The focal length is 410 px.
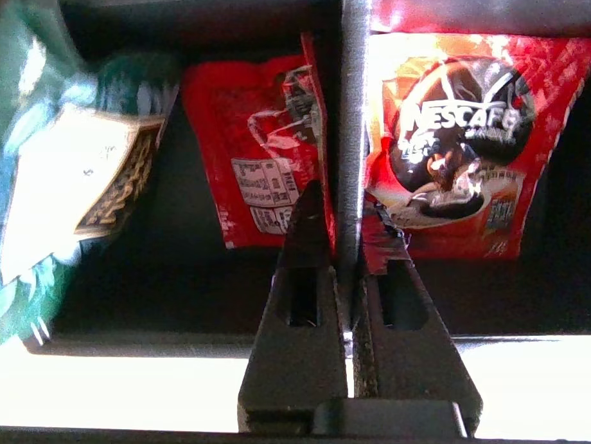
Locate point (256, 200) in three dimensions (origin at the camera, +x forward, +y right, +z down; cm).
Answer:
(18.1, -1.7, -1.0)

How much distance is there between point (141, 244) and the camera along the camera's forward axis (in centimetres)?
19.2

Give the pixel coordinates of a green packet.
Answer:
[1, 199]

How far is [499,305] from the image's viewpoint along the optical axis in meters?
0.16

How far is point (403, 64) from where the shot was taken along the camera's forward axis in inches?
6.00

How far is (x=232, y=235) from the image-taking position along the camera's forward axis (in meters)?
0.19

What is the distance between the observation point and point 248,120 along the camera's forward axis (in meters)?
0.17

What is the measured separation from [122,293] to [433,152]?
0.14 metres

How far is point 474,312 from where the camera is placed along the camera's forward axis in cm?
15.7

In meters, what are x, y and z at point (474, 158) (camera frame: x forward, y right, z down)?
(0.166, 0.072, -0.026)

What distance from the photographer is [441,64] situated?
153mm

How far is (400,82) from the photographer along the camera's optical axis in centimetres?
15.5

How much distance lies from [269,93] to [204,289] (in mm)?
86

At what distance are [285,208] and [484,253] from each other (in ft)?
0.30

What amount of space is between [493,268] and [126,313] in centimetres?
15.6
